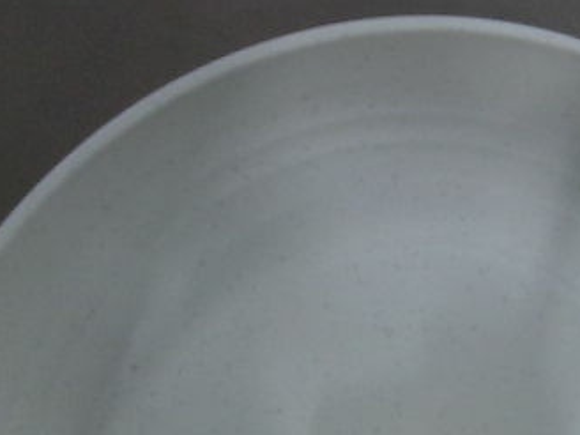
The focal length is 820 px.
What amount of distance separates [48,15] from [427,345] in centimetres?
10.8

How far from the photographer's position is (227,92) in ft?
0.53

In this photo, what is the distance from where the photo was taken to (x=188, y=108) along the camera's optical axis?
0.528ft

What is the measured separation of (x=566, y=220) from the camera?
0.18m

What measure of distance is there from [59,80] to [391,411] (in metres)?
0.10

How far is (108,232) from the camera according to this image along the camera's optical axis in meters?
0.17

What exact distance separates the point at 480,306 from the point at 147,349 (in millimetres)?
71

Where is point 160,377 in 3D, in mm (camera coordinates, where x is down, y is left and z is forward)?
(33, 27, 174)

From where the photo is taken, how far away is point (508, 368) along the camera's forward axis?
0.17 m

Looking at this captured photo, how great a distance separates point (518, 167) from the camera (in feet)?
0.57

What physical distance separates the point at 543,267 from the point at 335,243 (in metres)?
0.05

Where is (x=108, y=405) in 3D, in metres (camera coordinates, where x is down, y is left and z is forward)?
(0.038, 0.037, 0.172)

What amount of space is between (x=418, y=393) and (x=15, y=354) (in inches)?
3.17

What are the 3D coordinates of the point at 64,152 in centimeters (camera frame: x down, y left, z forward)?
(-1.4, 4.7, 18.2)

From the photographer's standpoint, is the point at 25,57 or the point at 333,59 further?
the point at 25,57

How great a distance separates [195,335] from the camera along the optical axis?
17.5 cm

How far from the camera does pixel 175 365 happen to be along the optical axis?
174 mm

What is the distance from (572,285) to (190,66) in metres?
0.10

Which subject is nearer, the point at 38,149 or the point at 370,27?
the point at 370,27

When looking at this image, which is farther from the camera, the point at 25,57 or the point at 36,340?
the point at 25,57

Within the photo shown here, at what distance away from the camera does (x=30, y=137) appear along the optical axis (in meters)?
0.18
